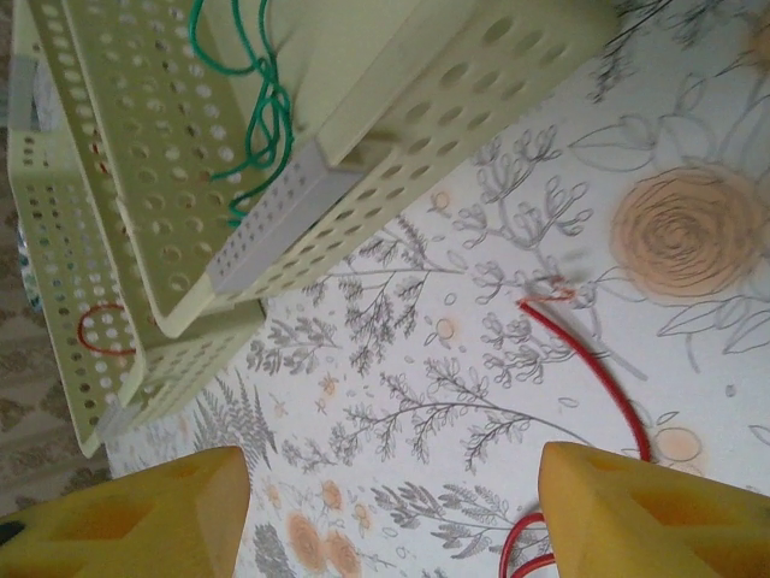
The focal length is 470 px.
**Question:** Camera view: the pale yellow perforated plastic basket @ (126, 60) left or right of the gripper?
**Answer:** It's left for the pale yellow perforated plastic basket @ (126, 60).

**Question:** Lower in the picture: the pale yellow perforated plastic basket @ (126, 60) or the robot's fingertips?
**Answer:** In the picture, the robot's fingertips appear lower than the pale yellow perforated plastic basket @ (126, 60).

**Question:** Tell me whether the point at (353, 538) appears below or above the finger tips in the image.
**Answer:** The point at (353, 538) appears below the finger tips in the image.

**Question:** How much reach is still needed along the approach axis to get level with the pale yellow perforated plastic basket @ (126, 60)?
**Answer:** 21.6 cm from the fingertips.

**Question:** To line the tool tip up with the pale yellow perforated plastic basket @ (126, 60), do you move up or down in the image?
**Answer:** I'd say up.

